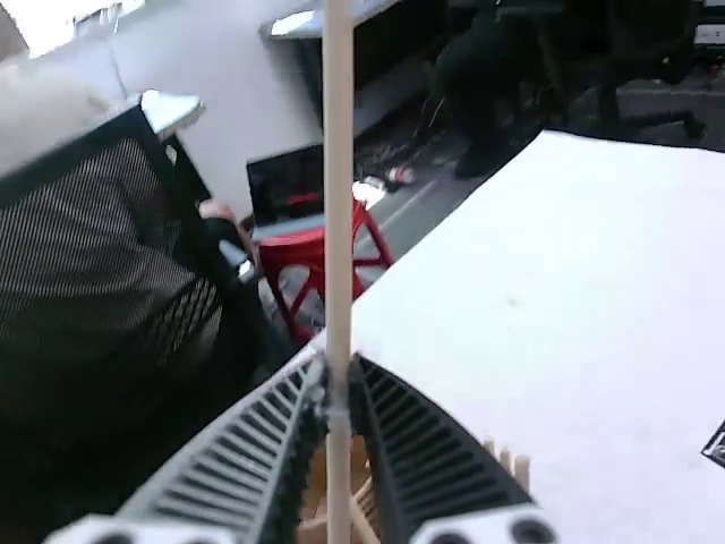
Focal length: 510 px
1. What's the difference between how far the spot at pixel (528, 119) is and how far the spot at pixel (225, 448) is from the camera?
The depth of the spot at pixel (528, 119) exceeds that of the spot at pixel (225, 448) by 188.7 centimeters.
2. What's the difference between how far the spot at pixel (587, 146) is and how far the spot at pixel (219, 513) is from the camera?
The depth of the spot at pixel (587, 146) exceeds that of the spot at pixel (219, 513) by 60.9 centimeters.
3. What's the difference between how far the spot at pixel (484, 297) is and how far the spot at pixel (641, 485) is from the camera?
The depth of the spot at pixel (484, 297) exceeds that of the spot at pixel (641, 485) by 18.5 centimeters.
